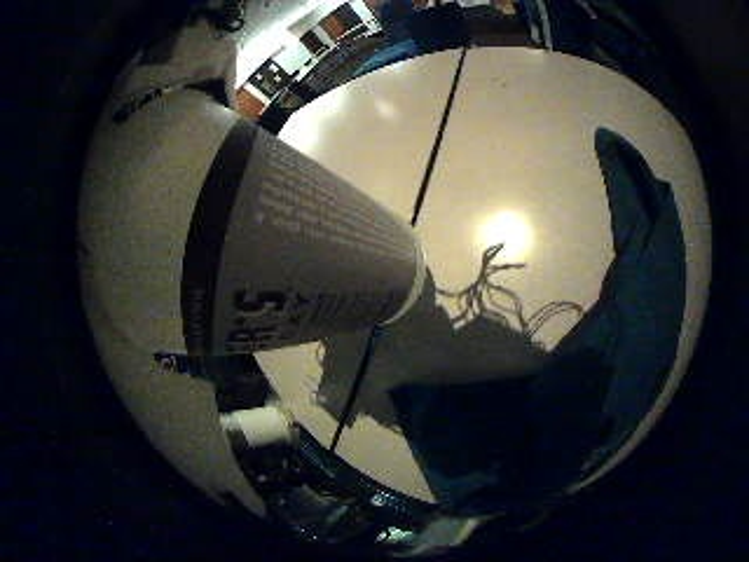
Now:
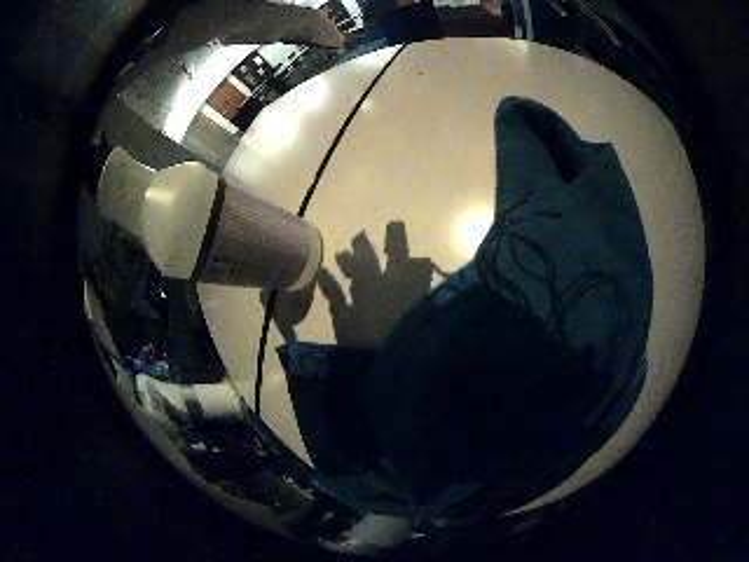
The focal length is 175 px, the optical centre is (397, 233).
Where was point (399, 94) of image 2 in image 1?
[491, 106]
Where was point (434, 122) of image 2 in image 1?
[546, 145]
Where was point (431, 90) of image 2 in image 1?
[526, 107]
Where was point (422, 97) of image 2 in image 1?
[520, 113]
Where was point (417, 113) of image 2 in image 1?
[525, 132]
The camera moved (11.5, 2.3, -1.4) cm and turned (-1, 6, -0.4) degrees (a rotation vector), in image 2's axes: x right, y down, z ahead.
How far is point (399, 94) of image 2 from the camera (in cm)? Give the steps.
Match in image 1: (491, 106)
Lens distortion: too large to triangulate
Depth by eye ≈ 22.5 cm
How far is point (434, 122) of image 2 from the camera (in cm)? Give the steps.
Match in image 1: (546, 145)
Lens distortion: too large to triangulate
Depth by eye ≈ 17.9 cm
